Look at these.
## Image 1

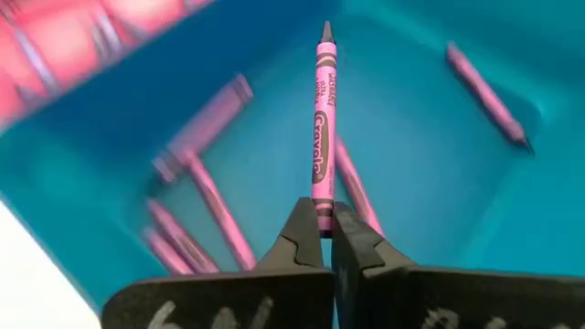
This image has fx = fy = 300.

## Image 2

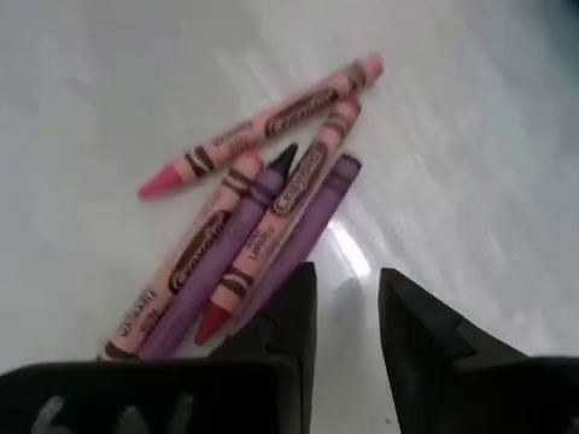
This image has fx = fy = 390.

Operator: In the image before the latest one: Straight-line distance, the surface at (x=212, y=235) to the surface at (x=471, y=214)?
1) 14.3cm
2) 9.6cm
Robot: 1) 14.3cm
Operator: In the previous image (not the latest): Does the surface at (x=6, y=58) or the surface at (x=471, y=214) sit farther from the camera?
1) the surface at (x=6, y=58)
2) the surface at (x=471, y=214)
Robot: 1) the surface at (x=6, y=58)
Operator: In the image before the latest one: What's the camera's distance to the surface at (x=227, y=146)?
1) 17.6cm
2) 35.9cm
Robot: 1) 17.6cm
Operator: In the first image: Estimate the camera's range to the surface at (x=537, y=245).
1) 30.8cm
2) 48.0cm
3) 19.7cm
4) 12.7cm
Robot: 4) 12.7cm
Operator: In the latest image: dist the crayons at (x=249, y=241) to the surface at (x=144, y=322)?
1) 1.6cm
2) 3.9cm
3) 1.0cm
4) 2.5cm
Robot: 2) 3.9cm
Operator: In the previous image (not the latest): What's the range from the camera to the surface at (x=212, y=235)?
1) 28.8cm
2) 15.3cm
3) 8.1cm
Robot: 2) 15.3cm
